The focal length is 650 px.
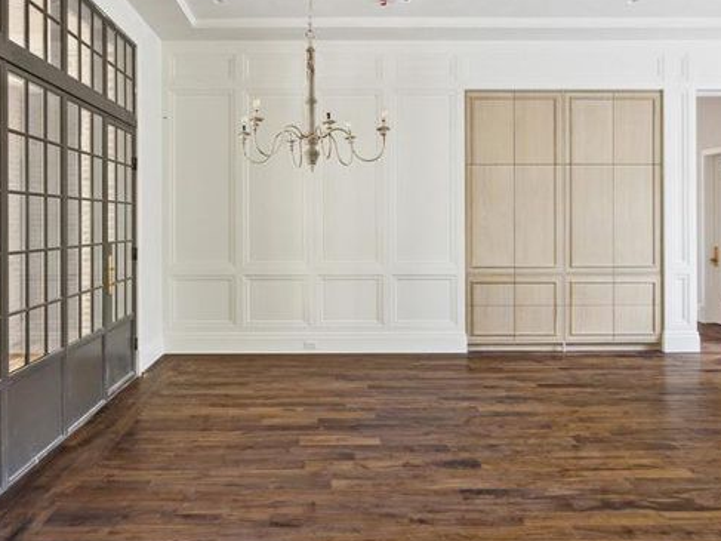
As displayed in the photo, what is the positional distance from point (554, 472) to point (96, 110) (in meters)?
3.85

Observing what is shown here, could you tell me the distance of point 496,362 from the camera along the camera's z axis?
638 centimetres

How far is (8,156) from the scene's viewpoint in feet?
10.6

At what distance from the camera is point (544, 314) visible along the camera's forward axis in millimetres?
6810

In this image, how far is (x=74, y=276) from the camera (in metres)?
4.22

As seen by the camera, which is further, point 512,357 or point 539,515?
point 512,357

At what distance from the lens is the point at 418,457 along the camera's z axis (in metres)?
3.86

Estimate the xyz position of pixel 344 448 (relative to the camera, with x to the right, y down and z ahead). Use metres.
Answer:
(-0.10, 1.06, 4.00)

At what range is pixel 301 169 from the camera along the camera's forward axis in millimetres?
6560

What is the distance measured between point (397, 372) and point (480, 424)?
5.11 feet

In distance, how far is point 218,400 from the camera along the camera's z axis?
197 inches

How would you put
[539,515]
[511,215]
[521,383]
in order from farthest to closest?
[511,215] > [521,383] > [539,515]

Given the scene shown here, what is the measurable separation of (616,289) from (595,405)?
2237mm

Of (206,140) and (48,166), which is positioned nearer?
(48,166)

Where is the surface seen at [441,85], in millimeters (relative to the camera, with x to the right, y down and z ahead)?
(834, -1913, 6550)

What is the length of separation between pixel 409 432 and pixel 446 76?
3.83 metres

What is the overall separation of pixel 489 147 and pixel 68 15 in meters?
4.16

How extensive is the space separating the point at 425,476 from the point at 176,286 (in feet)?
12.8

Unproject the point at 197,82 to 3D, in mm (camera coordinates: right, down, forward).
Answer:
(-1668, -1928, 6432)

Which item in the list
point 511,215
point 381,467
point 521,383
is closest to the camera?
point 381,467

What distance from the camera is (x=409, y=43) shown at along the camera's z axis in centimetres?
648

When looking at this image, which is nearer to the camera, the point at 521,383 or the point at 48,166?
the point at 48,166

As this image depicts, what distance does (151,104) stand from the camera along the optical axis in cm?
602
